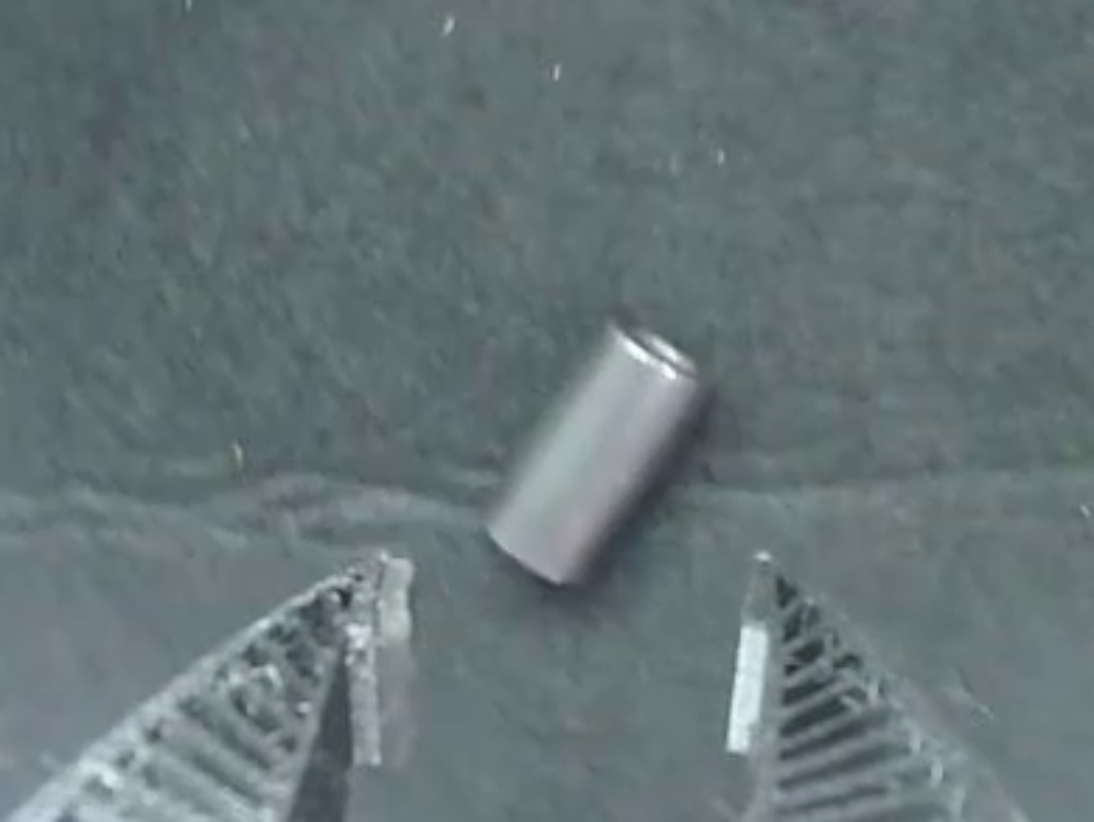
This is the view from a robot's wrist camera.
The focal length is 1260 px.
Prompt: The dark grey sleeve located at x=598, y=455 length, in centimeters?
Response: around 4 cm

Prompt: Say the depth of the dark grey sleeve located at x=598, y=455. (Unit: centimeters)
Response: around 18 cm

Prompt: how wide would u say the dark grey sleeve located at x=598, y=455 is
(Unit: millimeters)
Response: around 18 mm

